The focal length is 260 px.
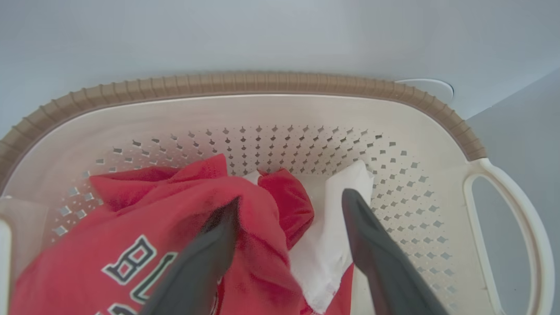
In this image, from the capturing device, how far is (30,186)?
0.176 m

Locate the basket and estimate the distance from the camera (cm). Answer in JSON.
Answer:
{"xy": [250, 85], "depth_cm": 16.6}

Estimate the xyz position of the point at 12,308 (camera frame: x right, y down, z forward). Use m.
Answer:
(-0.157, 0.089, 0.146)

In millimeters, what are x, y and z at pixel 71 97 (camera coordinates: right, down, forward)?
(-132, -38, 162)

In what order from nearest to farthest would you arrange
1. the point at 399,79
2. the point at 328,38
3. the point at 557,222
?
the point at 328,38
the point at 399,79
the point at 557,222

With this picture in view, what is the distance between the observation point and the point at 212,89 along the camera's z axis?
0.164 m

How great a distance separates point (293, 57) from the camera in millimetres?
154

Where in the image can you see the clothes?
[156, 198]

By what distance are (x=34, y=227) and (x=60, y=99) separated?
96 millimetres

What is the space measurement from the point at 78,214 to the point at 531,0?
335mm

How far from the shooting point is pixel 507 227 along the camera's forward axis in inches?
13.29

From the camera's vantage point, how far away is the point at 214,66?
0.511 ft

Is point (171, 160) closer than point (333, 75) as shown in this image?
No

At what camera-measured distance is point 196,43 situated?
136 millimetres

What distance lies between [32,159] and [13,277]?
7.8cm

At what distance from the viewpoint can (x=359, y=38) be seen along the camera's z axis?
0.470 feet

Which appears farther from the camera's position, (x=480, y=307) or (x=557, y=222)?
(x=557, y=222)

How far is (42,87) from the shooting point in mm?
156

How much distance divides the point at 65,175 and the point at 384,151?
0.805 feet
